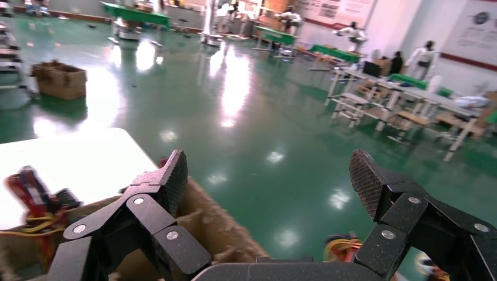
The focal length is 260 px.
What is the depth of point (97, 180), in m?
0.845
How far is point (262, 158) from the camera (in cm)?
268.0
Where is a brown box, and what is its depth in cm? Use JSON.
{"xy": [59, 79], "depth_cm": 257.5}
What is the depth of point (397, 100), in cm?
387.9
